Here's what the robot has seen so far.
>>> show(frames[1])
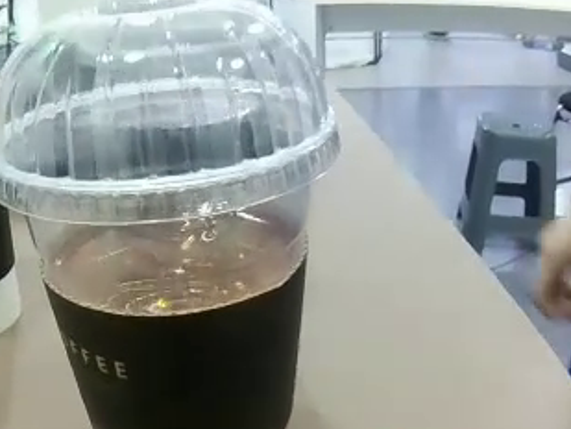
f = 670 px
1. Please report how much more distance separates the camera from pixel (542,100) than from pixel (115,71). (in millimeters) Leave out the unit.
3920
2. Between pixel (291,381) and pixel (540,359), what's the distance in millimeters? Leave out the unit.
175
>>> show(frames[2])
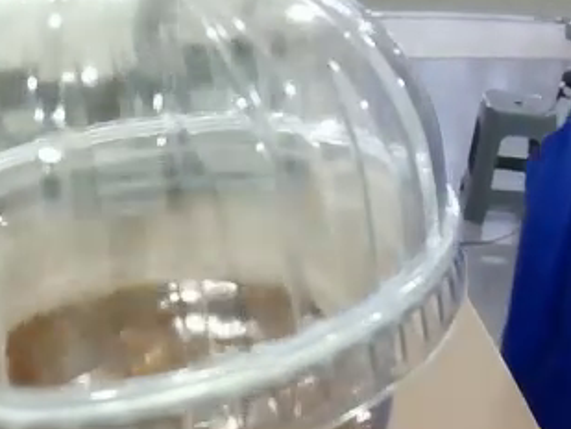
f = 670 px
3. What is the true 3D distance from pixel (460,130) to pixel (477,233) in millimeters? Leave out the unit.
985
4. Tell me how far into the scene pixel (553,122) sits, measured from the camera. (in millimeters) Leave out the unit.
2184
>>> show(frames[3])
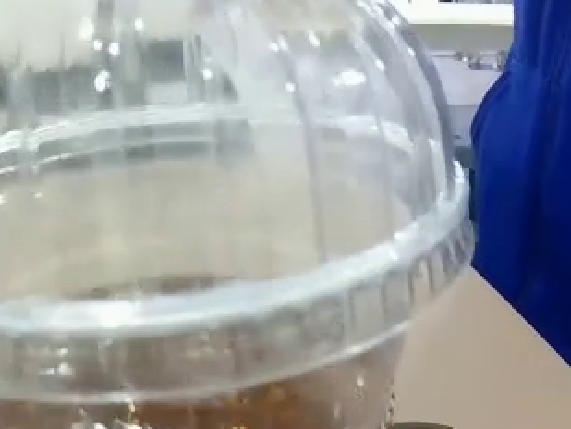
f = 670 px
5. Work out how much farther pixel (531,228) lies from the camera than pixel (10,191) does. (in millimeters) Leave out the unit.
383
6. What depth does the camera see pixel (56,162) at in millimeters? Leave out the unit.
78
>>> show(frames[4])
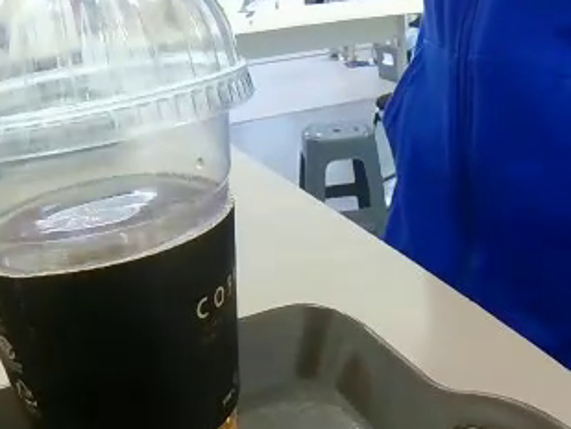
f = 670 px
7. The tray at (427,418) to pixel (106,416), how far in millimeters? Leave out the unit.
128
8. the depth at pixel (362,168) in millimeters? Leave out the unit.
2519
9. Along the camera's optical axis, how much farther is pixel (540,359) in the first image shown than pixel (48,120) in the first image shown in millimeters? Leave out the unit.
172
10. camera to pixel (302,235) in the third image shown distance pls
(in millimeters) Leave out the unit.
80
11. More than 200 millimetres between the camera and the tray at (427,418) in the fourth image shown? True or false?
True.
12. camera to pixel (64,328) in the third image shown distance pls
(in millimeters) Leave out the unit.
67
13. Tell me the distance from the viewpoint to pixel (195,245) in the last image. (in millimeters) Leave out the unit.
159
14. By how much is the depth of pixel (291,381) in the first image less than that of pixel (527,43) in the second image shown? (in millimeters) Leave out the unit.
4364
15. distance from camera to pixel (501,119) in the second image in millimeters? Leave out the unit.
2205
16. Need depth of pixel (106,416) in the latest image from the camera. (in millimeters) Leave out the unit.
163
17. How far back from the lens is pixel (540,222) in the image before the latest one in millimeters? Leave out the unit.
450
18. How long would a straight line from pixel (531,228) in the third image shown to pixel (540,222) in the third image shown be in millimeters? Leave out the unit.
11
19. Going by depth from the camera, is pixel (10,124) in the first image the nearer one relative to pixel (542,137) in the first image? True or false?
True.
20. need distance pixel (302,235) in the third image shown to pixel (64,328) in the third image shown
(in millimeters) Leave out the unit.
30
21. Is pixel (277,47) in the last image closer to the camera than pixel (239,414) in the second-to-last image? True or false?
False.
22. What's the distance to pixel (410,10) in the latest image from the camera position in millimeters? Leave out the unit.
2217
